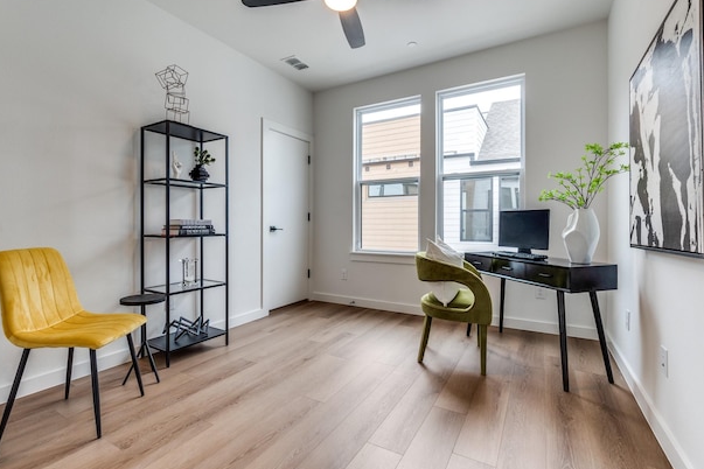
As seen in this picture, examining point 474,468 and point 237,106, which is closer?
point 474,468

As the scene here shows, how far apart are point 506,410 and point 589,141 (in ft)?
8.13

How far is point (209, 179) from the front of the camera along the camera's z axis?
3121 millimetres

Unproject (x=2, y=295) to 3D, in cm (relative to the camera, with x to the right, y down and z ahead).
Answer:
(-173, 30, 168)

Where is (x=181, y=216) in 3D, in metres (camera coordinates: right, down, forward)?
(-1.50, -0.16, 2.94)

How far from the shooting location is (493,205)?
11.1 feet

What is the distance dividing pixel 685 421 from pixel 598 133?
2.45m

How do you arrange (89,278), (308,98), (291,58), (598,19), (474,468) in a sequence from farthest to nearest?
(308,98) > (291,58) > (598,19) > (89,278) > (474,468)

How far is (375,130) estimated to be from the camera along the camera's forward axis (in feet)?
13.6

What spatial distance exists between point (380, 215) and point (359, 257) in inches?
23.2

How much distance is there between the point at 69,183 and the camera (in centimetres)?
224

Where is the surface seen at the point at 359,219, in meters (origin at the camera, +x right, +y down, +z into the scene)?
(0.09, -0.19, 4.26)

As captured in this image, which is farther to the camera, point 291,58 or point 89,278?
point 291,58

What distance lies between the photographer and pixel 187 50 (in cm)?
299

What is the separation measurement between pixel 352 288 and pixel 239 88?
2631 millimetres

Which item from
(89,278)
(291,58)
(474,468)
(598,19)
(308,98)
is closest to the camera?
(474,468)

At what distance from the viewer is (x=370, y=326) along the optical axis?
338cm

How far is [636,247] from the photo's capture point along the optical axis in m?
1.88

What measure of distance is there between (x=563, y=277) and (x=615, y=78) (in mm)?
1741

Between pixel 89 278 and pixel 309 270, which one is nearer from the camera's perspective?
pixel 89 278

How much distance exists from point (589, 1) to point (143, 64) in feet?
11.9

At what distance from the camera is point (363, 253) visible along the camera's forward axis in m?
4.12

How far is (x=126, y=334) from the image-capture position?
6.04 feet
